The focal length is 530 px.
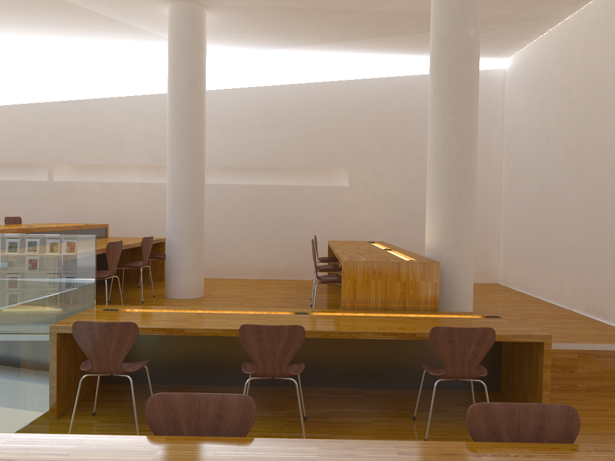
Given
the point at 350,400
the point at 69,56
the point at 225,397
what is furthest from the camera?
the point at 69,56

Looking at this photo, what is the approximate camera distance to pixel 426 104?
7724 mm

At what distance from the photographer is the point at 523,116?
7.02 meters

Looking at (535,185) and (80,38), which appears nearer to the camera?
(535,185)

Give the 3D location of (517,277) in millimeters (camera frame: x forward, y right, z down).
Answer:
(7121, 2806, 630)

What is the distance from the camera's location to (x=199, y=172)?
19.6 ft

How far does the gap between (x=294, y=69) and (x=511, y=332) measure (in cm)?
556

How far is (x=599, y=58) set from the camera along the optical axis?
5177 millimetres

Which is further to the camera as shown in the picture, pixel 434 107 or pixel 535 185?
pixel 535 185

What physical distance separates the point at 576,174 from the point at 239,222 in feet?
14.6

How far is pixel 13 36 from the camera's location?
7163 millimetres

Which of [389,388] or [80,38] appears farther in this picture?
[80,38]

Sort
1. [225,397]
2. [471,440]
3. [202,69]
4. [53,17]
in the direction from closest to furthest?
[225,397] < [471,440] < [202,69] < [53,17]

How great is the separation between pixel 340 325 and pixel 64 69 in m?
6.49

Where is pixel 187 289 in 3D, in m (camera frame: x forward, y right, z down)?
(5.93, -1.33, 0.65)

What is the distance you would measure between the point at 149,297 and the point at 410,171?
406 cm

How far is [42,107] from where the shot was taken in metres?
7.75

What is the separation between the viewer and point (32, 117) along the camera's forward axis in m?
7.75

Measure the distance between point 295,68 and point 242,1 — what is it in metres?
2.16

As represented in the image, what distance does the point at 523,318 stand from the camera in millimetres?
5121

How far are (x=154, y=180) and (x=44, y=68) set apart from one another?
2.29 m

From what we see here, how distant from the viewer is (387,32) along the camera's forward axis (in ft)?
21.3

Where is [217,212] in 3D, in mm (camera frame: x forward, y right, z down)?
(7782, -1321, -259)
